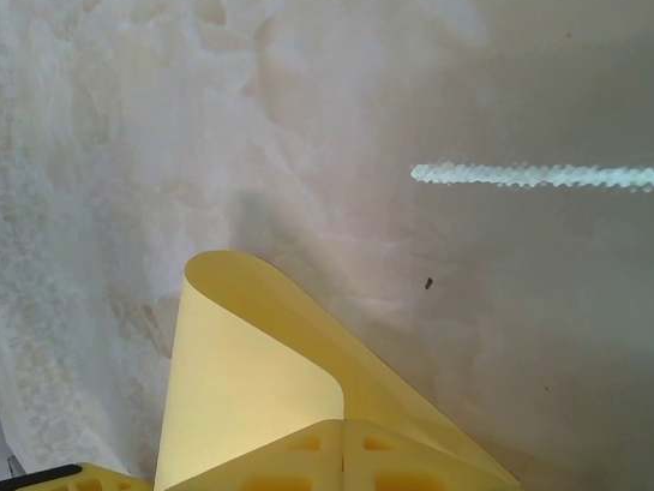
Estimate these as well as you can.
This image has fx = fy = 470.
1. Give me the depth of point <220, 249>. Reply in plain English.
The camera is 139 mm from point <220, 249>.
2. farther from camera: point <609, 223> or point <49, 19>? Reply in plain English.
Point <49, 19>, I'd say.
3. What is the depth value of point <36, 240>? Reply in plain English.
The depth is 280 mm.
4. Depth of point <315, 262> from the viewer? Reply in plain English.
I'd say 111 mm.
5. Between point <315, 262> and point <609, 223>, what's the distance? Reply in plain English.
I'd say 63 mm.
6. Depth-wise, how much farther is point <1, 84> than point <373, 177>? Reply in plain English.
Around 166 mm, I think.
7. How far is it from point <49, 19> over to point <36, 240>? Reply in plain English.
Around 137 mm, point to point.
